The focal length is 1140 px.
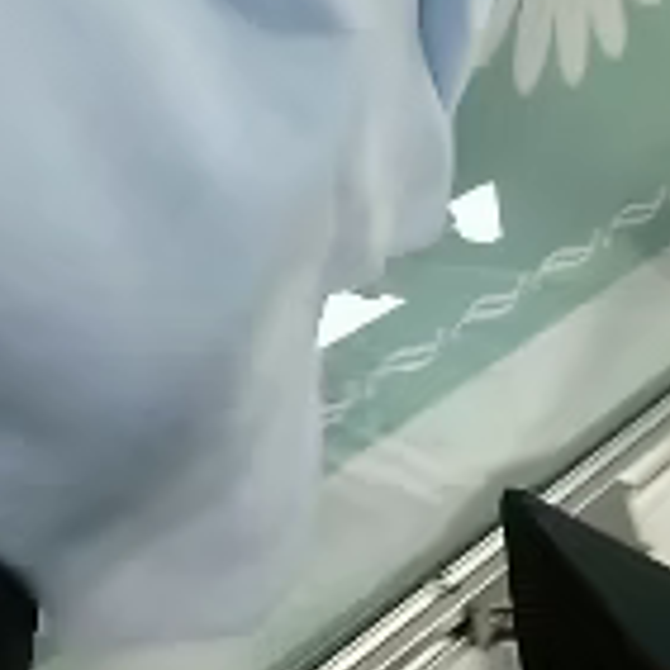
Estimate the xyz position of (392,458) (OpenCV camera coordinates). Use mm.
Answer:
(16, 36, 330)

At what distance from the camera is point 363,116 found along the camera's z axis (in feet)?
0.925

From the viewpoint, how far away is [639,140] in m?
0.368

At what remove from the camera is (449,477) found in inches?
13.74

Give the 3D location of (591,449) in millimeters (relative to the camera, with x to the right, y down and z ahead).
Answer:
(88, 39, 396)

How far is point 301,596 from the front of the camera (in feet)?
1.052

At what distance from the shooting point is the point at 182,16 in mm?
240

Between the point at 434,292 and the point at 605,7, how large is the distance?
10.1cm

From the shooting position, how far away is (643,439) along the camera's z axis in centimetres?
41.5

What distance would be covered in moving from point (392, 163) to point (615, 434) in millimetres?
158

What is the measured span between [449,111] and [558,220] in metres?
0.063

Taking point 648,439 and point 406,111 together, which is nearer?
point 406,111

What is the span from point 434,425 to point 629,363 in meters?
0.094

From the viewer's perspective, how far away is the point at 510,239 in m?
0.339

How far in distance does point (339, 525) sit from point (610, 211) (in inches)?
5.29

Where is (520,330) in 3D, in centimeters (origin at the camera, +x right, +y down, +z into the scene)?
(5.7, -0.1, 35.3)

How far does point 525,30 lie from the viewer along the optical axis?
0.321m

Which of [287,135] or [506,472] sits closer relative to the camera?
[287,135]

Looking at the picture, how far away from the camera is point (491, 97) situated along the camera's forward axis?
1.046 feet

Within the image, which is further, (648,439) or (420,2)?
(648,439)

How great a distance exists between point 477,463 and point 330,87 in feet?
0.452
